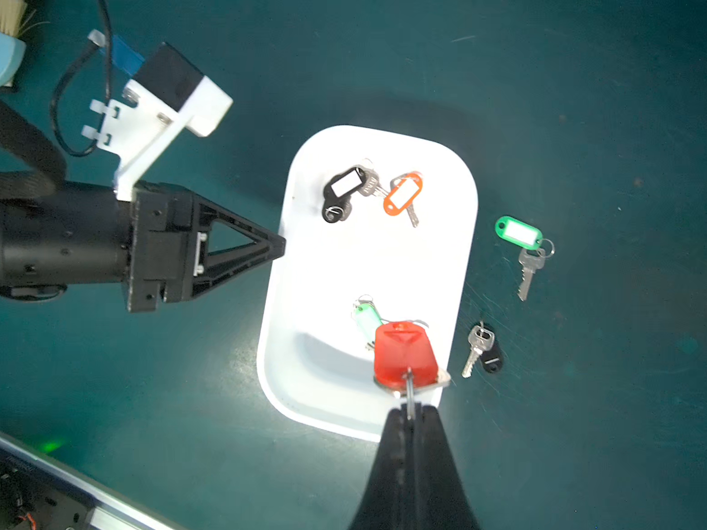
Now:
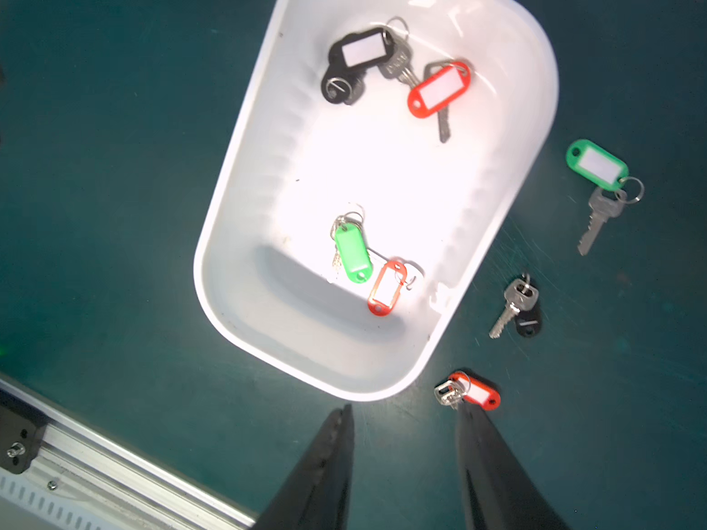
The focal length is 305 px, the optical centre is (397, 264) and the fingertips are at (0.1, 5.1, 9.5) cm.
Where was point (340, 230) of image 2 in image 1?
[358, 311]
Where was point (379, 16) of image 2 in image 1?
[352, 161]
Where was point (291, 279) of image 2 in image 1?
[319, 356]
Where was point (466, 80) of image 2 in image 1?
[419, 184]
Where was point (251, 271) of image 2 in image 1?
[294, 357]
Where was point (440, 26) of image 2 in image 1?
[392, 157]
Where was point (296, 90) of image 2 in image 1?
[306, 223]
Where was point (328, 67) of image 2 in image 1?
[324, 201]
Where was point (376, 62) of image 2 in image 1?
[356, 189]
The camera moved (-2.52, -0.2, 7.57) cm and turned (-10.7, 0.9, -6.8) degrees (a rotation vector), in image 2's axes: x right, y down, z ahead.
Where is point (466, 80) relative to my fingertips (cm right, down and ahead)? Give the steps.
Same point in image 1: (419, 184)
Lens distortion: small, but non-square pixels can throw off triangulation
Depth ≈ 21.7 cm
Right of the camera ≈ 4.9 cm
Down from the camera ≈ -12.2 cm
Offset = (right, down, depth) - fingertips = (4.9, -12.2, 21.7) - (0.1, 5.1, 9.5) = (4.8, -17.3, 12.2) cm
Would closing now pinch that exact spot? no
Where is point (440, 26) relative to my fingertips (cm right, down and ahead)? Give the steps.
Same point in image 1: (392, 157)
Lens distortion: small
Without the rotation = (392, 157) rotated by (10.7, -0.9, 6.8) degrees = (404, 88)
Shift in y = 88 - 26 = 62 px
Pixels from centre = 88 - 264 = -176 px
Depth = (focal length · move down - pixels from centre · move ahead) / shift = (305 · (-0.2) - (-176) · 7.57) / 62 = (-61 - (-1332.32)) / 62 = 1271.32 / 62 = 20.5 cm
Right of the camera ≈ 2.9 cm
Down from the camera ≈ -14.9 cm
Offset = (right, down, depth) - fingertips = (2.9, -14.9, 20.5) - (0.1, 5.1, 9.5) = (2.8, -20.0, 11.0) cm
Would closing now pinch that exact spot? no
